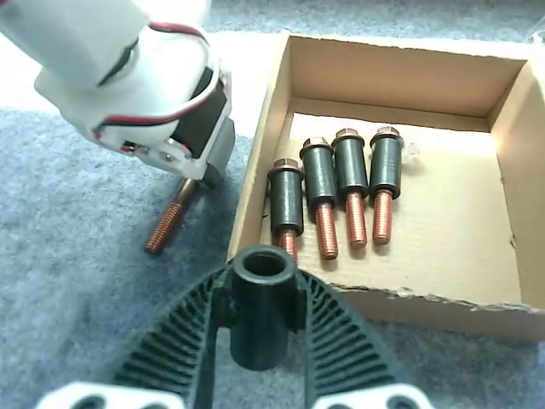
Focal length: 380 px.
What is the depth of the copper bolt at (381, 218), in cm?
21.8
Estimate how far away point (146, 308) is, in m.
0.19
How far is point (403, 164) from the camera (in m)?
0.24
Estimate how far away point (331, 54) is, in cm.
23.9
